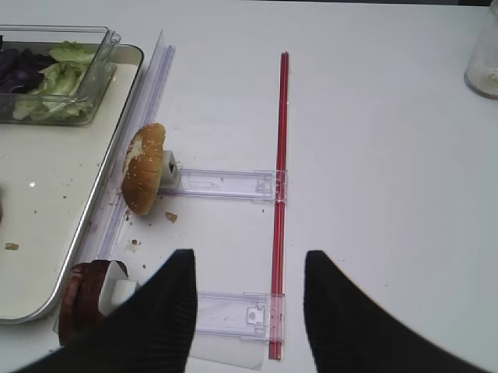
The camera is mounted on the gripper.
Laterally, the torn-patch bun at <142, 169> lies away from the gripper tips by 9.4 cm to the left.
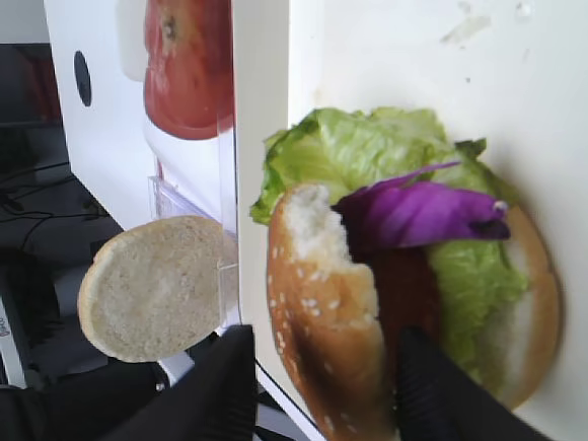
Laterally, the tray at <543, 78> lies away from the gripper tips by 5.9 cm to the right.
